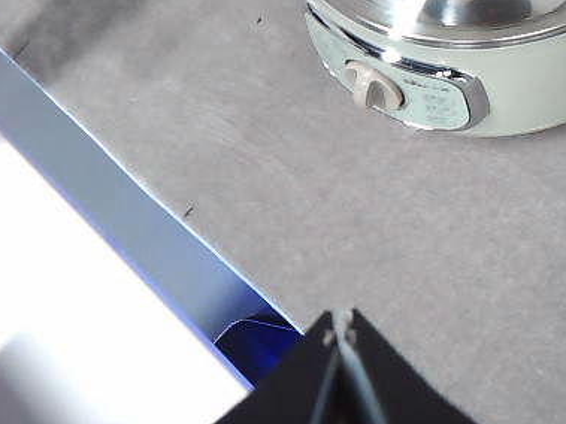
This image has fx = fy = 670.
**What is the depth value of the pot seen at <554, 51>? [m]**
0.318 meters

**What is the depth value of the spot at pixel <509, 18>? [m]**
0.420 meters

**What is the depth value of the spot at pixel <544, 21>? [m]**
0.308 meters

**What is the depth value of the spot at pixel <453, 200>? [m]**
0.437 meters

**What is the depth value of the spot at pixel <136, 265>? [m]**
0.494 meters

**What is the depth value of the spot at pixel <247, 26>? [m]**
0.526 meters

